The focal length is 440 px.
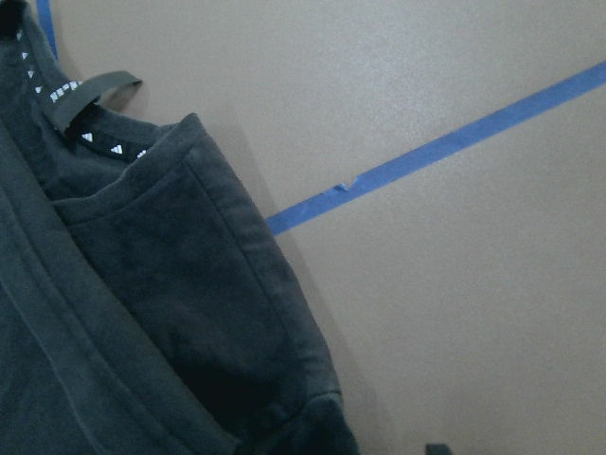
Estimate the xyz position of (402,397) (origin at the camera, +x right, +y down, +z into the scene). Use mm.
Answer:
(36, 63, 160)

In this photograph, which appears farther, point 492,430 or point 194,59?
point 194,59

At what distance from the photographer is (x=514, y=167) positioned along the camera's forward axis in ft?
0.60

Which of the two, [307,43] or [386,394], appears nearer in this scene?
[386,394]

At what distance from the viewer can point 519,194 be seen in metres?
0.18

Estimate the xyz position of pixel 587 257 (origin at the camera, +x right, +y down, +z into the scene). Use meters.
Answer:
(0.106, 0.012, 0.163)

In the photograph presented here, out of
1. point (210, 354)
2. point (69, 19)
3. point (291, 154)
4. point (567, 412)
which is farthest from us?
point (69, 19)

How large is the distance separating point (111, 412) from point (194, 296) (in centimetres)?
5.4

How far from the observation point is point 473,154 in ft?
0.62

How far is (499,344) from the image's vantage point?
16.0 cm

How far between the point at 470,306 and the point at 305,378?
0.07 m

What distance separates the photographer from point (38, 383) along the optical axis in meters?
0.19

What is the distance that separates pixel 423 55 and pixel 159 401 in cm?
19.4

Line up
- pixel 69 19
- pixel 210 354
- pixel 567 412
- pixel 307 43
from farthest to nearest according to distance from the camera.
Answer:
pixel 69 19 > pixel 307 43 > pixel 210 354 > pixel 567 412

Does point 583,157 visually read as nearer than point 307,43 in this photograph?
Yes

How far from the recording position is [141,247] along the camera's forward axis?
0.20 metres

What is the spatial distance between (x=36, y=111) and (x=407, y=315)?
0.776 feet

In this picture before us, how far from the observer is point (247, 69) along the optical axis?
0.780ft

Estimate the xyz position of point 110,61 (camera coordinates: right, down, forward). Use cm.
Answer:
(-11.8, -10.0, 26.6)

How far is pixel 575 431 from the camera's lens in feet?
0.47

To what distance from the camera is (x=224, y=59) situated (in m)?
0.24

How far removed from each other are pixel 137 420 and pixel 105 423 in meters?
0.01

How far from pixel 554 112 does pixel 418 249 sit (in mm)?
84
